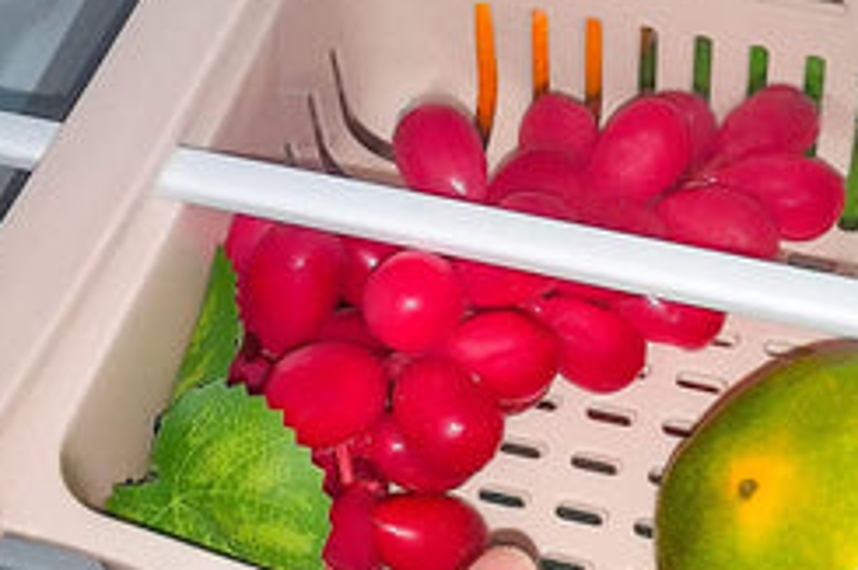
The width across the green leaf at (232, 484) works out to 33 millimetres.
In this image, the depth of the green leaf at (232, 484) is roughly 382 millimetres.
